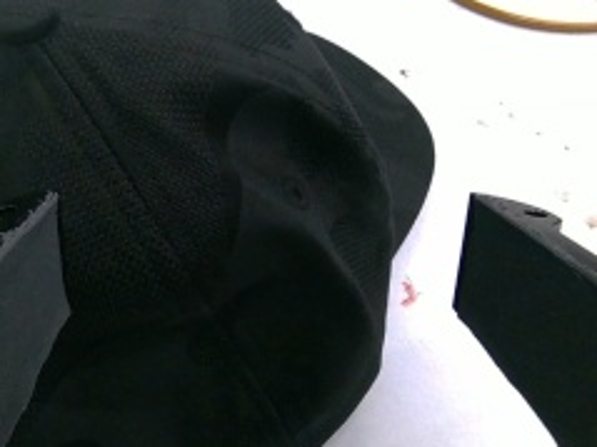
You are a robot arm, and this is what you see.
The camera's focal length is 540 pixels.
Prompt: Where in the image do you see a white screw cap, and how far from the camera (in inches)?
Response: Not in the image.

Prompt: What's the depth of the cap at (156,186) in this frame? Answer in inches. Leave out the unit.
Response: 4.6

